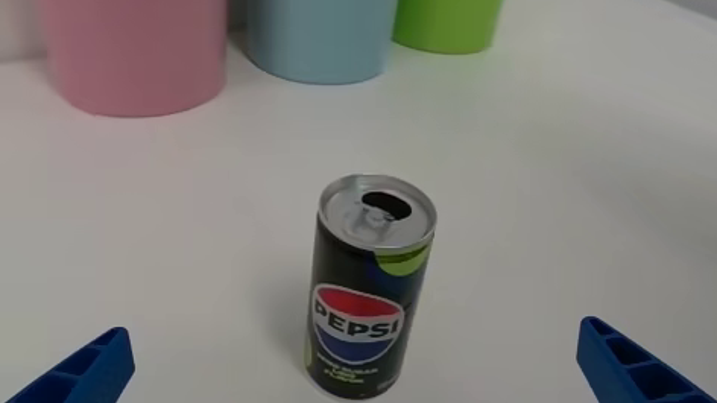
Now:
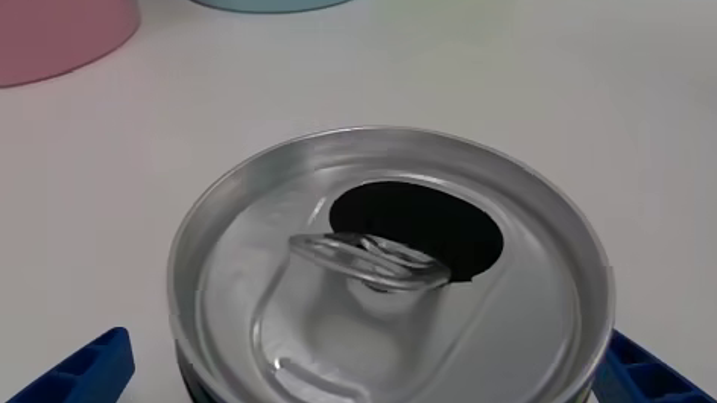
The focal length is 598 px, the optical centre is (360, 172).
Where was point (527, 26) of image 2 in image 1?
[481, 112]
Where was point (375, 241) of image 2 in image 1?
[375, 208]
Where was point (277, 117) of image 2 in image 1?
[316, 156]
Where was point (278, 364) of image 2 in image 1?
[346, 231]
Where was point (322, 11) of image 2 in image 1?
[347, 86]
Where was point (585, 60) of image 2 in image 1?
[512, 140]
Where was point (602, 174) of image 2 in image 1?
[501, 210]
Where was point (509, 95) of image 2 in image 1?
[458, 157]
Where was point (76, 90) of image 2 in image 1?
[192, 124]
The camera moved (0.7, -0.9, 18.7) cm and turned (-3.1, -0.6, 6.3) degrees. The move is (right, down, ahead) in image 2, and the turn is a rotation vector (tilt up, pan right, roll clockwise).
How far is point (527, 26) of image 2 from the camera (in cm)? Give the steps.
In image 1: (481, 112)
Lens distortion: small
Without the rotation = (481, 112) rotated by (3.1, 0.6, -6.3) degrees = (479, 66)
Parallax in x = 479 - 527 = -48 px
Pixels from centre = 479 - 360 = 119 px
Depth = (focal length · move right - pixels from centre · move ahead) / parallax = (598 · 0.7 - 119 · 18.7) / (-48) = (418.6 - 2225.3) / (-48) = -1806.7 / (-48) = 37.6 cm
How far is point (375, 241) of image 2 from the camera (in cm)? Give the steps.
In image 1: (375, 208)
Lens distortion: small
Without the rotation = (375, 208) rotated by (3.1, 0.6, -6.3) degrees = (383, 173)
Parallax in y = 173 - 241 = -68 px
Pixels from centre = 173 - 172 = 1 px
Depth = (focal length · move down - pixels from centre · move ahead) / parallax = (598 · (-0.9) - 1 · 18.7) / (-68) = (-538.2 - 18.7) / (-68) = -556.9 / (-68) = 8.2 cm
